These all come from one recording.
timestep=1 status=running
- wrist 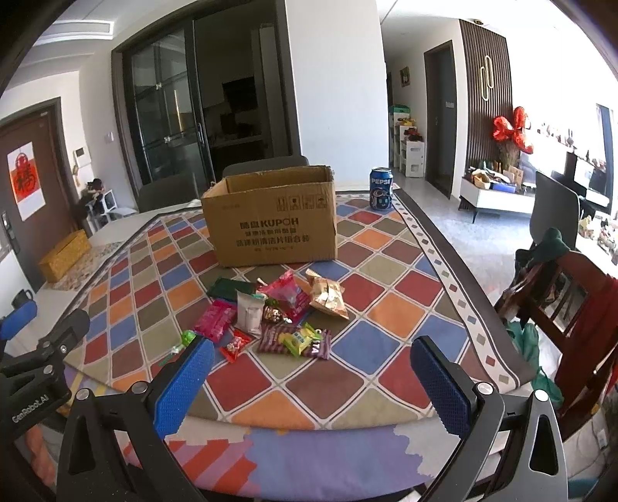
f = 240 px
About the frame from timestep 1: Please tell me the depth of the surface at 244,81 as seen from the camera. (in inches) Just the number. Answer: 104.1
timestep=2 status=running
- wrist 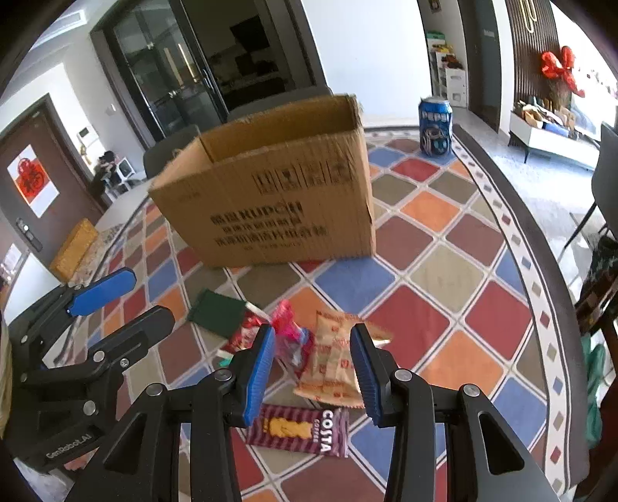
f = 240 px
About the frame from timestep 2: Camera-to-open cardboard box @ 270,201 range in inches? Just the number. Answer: 8.3
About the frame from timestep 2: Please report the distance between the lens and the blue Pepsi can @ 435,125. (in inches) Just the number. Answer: 12.4
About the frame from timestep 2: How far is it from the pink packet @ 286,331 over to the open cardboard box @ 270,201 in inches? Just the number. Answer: 4.6
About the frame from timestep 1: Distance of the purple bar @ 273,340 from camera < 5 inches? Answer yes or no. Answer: no
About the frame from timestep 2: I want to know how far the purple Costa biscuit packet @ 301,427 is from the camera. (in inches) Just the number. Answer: 6.6
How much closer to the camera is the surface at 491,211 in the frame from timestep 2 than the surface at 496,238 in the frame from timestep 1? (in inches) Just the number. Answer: 59.9
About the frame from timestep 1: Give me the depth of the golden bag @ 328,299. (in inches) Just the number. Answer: 12.3
